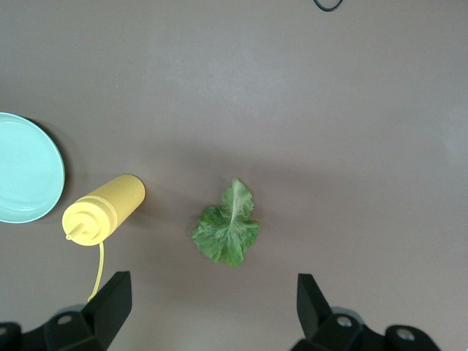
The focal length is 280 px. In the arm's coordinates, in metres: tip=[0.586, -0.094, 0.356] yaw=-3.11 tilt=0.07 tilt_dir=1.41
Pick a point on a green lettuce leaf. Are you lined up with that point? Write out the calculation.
Green lettuce leaf: pixel (227, 230)
Going straight down, the gripper lands at: (230, 172)
Error right in the image ≈ -0.006 m
Error up in the image ≈ -0.106 m
Image right, in the arm's axes = (cos(yaw), sin(yaw)) = (cos(-3.11), sin(-3.11)) = (-1.000, -0.032)
Image up, in the arm's axes = (-sin(yaw), cos(yaw)) = (0.032, -1.000)
Move = error right × image right + error up × image up = -0.006 × (-1.000, -0.032) + (-0.106) × (0.032, -1.000) = (0.003, 0.106) m
New position = tip + move = (0.586, -0.094) + (0.003, 0.106) = (0.589, 0.012) m
Distance to move = √(0.003² + 0.106²) = 0.106 m
Lined up (within 0.02 m)? 0.106 ≥ 0.02, so no
